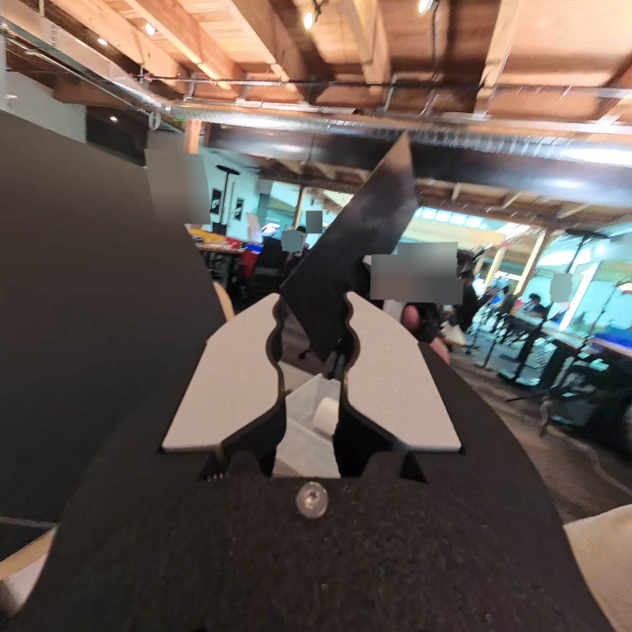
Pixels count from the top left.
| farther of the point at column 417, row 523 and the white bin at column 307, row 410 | the white bin at column 307, row 410 |
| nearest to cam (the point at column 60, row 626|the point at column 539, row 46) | the point at column 60, row 626 |
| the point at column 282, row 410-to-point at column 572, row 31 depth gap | 2.30 m |
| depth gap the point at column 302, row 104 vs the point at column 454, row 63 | 1.08 m |
